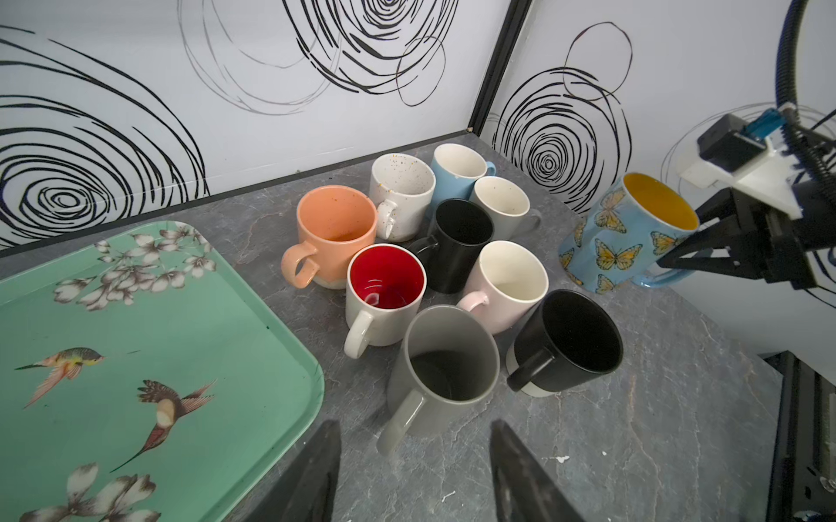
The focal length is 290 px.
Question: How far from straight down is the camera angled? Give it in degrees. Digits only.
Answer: 42

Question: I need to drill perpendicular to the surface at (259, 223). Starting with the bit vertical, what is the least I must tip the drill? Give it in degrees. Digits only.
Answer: 0

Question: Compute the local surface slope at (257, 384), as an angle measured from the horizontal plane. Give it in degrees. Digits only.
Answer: 1

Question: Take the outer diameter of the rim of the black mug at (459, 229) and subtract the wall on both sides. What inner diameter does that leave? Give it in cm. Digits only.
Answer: 7.4

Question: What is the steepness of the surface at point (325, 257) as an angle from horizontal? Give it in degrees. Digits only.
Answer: 89

